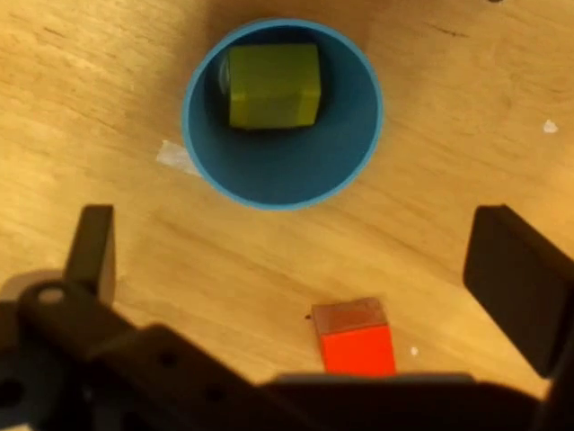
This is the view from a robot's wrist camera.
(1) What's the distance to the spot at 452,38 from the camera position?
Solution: 0.347m
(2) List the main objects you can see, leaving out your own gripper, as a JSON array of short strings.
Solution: ["blue cup", "yellow block", "red block"]
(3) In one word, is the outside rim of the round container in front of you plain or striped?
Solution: plain
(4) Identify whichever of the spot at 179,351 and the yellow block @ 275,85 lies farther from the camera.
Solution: the yellow block @ 275,85
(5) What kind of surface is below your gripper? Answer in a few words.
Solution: a light wooden tabletop
